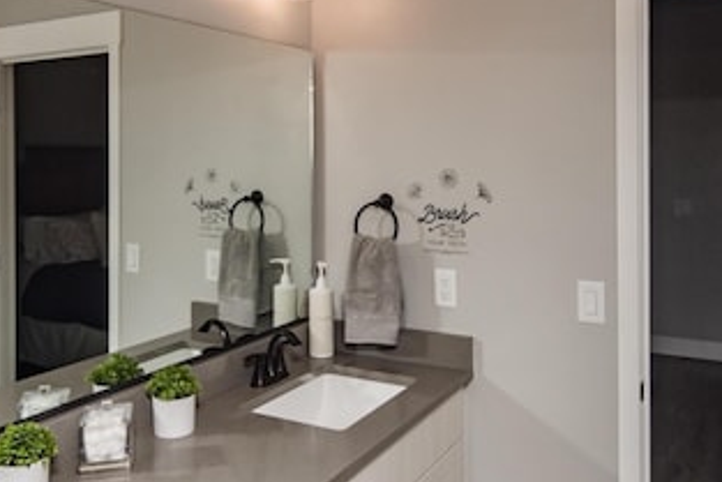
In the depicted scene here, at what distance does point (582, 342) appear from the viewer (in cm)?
216

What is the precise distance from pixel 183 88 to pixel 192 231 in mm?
375

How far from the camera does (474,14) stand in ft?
7.45

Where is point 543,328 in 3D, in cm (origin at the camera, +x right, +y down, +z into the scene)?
(51, 25, 222)

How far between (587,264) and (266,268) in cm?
91

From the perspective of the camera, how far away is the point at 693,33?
19.9ft

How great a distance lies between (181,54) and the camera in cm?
204

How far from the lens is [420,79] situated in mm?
2359

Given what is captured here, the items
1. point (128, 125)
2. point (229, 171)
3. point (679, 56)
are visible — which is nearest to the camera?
point (128, 125)

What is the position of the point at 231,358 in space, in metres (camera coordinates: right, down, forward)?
(-0.35, 0.32, 2.13)

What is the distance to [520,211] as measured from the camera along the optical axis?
87.7 inches

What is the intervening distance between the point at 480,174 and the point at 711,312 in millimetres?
4688

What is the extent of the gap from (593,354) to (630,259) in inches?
10.9

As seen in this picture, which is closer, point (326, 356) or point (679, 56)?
point (326, 356)

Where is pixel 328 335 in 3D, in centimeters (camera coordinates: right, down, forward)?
(-10, 29, 239)

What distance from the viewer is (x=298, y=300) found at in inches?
96.3

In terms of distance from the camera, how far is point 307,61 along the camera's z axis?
2.49 metres

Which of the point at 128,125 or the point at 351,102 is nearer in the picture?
the point at 128,125

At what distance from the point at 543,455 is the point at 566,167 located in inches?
32.0

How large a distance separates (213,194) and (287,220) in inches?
12.3

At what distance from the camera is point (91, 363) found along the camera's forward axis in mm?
1749

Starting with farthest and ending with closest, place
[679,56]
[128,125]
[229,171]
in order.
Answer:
[679,56] > [229,171] > [128,125]
